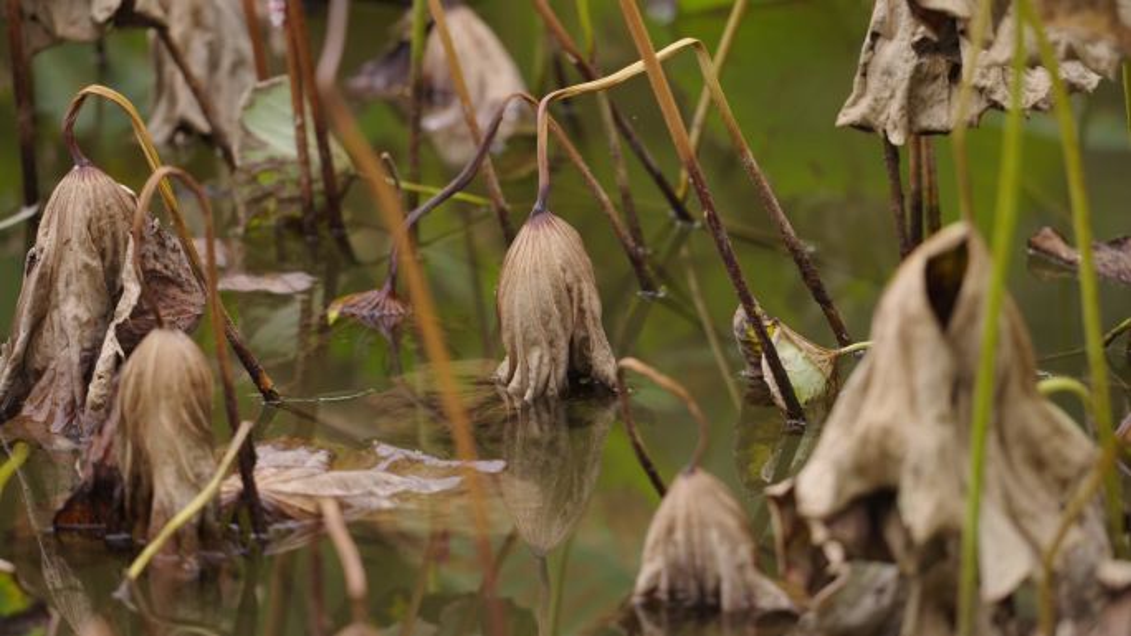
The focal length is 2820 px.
1. Width of the crumpled brown leaf at (928,445) please.
From the image, the width of the crumpled brown leaf at (928,445) is estimated at 0.22 m.
2. Which is the more distant of the thin brown stalk at (710,202) and the crumpled brown leaf at (928,445)?
Of the thin brown stalk at (710,202) and the crumpled brown leaf at (928,445), the camera is farther from the thin brown stalk.
3. how far between the crumpled brown leaf at (928,445) and the curved lotus stem at (212,314)
The straight-line distance between the crumpled brown leaf at (928,445) and the curved lotus stem at (212,314) is 0.63 m.
